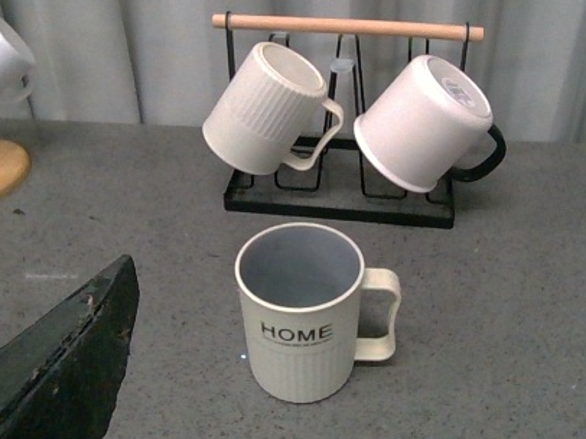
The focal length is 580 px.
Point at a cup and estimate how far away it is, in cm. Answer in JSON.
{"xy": [303, 275], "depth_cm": 42.8}
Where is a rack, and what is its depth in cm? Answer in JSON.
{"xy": [345, 188], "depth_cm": 59.9}
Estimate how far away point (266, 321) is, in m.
0.35
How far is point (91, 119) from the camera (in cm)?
72.5
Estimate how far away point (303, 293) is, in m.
0.44
